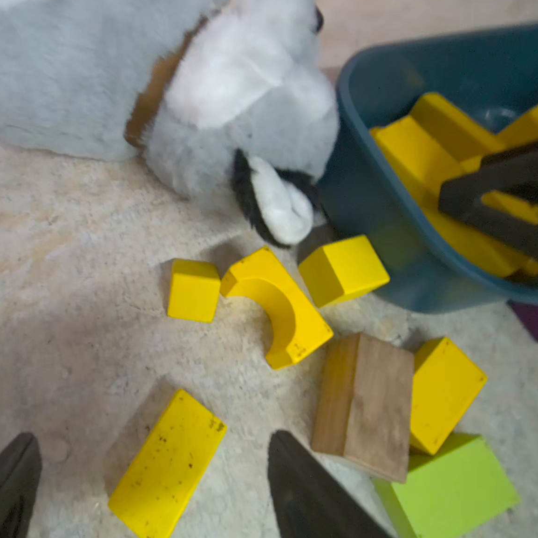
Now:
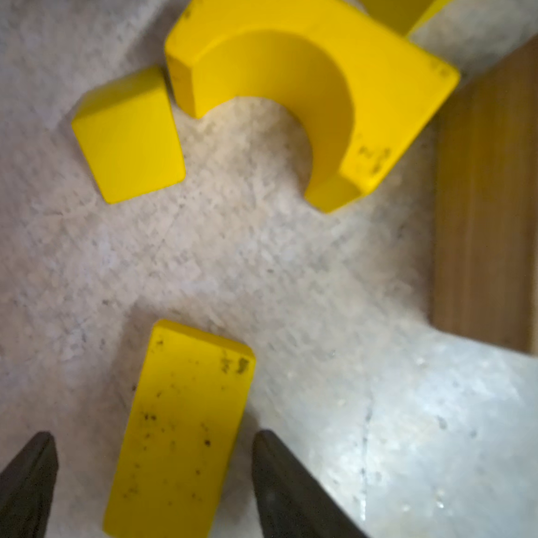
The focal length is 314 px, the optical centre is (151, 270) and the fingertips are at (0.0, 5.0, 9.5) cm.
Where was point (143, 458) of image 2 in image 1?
[150, 464]
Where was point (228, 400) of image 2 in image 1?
[208, 444]
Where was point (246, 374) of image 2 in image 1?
[221, 432]
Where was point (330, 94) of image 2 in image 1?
[287, 317]
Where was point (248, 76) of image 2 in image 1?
[255, 292]
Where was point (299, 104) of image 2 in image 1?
[273, 314]
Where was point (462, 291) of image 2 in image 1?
[325, 429]
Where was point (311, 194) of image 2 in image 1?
[268, 357]
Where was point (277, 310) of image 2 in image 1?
[239, 410]
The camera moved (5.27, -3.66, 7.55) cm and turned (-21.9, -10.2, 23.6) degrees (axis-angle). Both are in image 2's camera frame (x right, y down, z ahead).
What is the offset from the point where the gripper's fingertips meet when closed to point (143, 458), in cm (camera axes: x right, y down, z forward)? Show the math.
In image 1: (150, 464)
Lens distortion: small
Without the rotation = (150, 464) rotated by (21.9, 10.2, -23.6) degrees = (249, 306)
Disparity in y = 306 - 458 = -152 px
Pixels from centre = 306 - 270 = 36 px
Depth = (focal length * move down - pixels from centre * move ahead) / disparity = (314 * (-3.66) - 36 * 7.55) / (-152) = (-1149.24 - 271.8) / (-152) = -1421.04 / (-152) = 9.3 cm
Right of the camera: about -0.2 cm
Down from the camera: about 5.3 cm
Offset = (right, down, depth) - fingertips = (-0.2, 5.3, 9.3) - (0.0, 5.0, 9.5) = (-0.2, 0.3, -0.2) cm
Is that point where the fingertips would close? yes
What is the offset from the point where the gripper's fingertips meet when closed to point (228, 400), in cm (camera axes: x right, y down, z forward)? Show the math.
In image 1: (208, 444)
Lens distortion: small
Without the rotation = (208, 444) rotated by (21.9, 10.2, -23.6) degrees = (297, 273)
Disparity in y = 273 - 400 = -127 px
Pixels from centre = 273 - 270 = 3 px
Depth = (focal length * move down - pixels from centre * move ahead) / disparity = (314 * (-3.66) - 3 * 7.55) / (-127) = (-1149.24 - 22.65) / (-127) = -1171.89 / (-127) = 9.2 cm
Right of the camera: about 2.2 cm
Down from the camera: about 3.6 cm
Offset = (right, down, depth) - fingertips = (2.2, 3.6, 9.2) - (0.0, 5.0, 9.5) = (2.2, -1.4, -0.3) cm
Is that point where the fingertips would close? maybe
